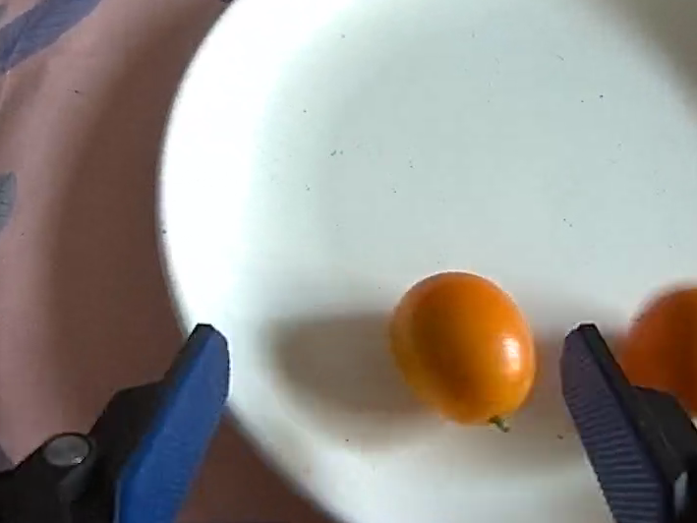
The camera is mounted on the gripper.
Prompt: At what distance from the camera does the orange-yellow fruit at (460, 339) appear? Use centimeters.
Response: 14.1

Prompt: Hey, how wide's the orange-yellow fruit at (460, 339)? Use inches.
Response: 1.3

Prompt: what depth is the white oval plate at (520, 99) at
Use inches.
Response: 8.9

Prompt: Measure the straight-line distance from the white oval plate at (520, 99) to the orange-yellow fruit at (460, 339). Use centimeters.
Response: 11.3

